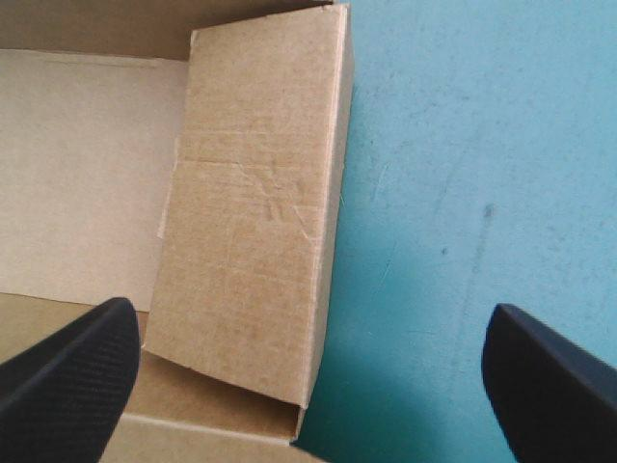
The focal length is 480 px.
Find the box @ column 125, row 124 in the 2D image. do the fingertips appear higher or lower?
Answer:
Lower.
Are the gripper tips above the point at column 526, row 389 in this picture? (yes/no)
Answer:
Yes.
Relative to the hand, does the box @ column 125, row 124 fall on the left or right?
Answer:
Left.
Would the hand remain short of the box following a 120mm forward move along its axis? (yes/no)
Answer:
Yes.
